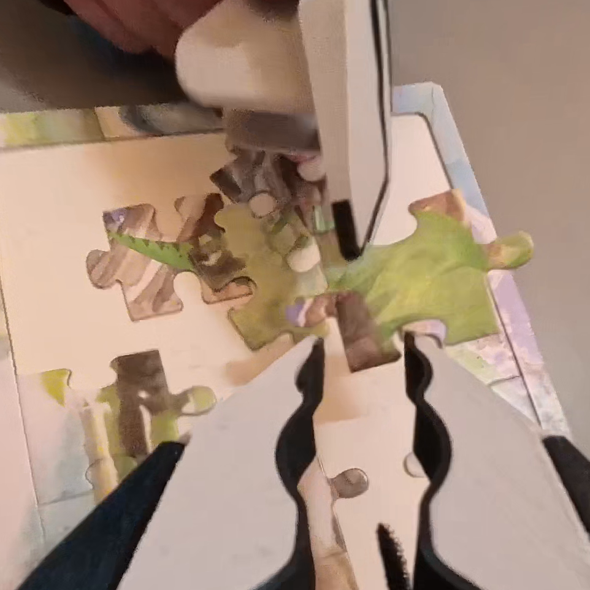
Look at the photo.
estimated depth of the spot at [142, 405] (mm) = 184
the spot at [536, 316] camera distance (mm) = 212
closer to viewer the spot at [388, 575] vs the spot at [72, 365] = spot at [388, 575]
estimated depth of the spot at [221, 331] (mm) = 198
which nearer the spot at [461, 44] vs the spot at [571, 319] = spot at [571, 319]
